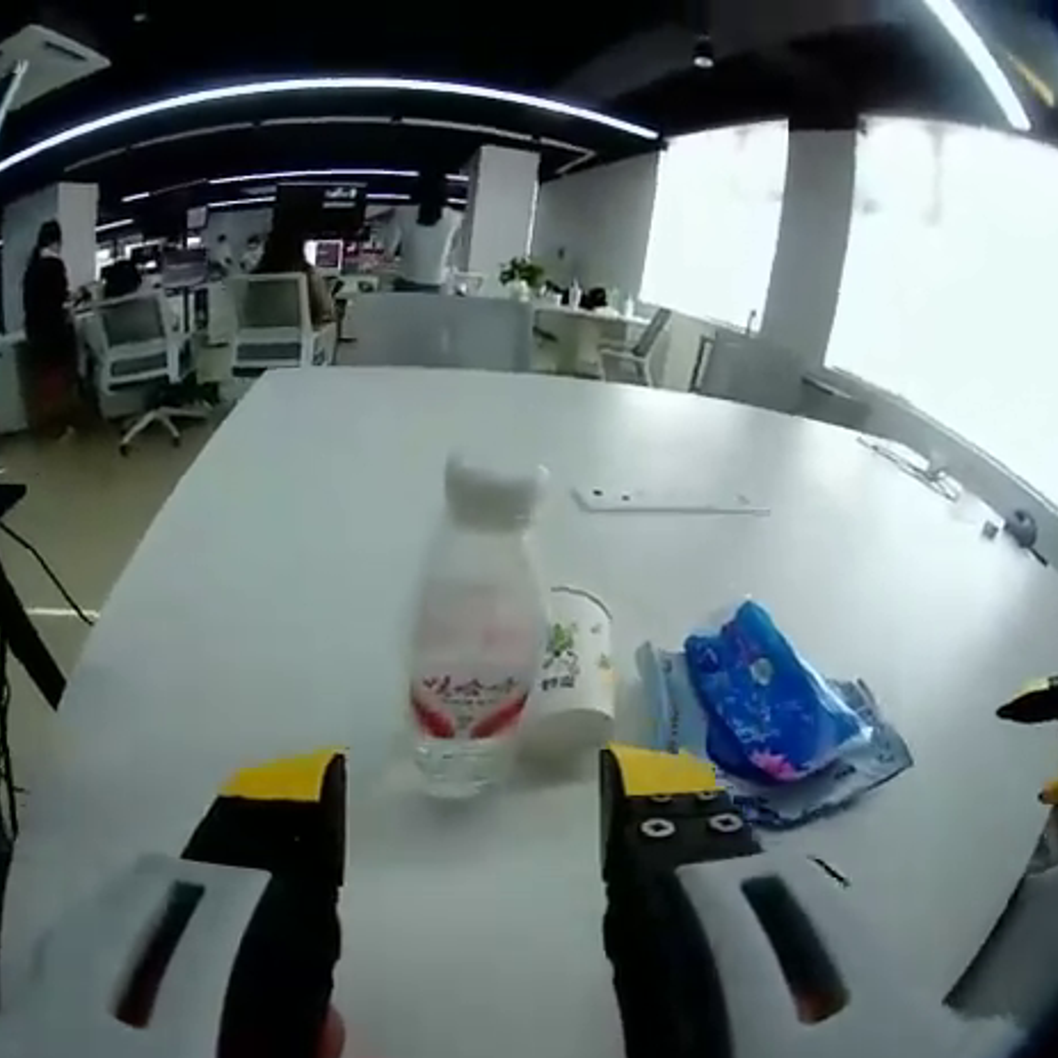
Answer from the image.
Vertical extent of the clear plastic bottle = 171 millimeters.
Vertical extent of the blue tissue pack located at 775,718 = 46 millimeters.
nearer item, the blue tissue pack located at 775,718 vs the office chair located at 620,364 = The blue tissue pack.
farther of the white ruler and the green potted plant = The green potted plant.
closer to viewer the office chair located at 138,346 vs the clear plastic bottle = The clear plastic bottle.
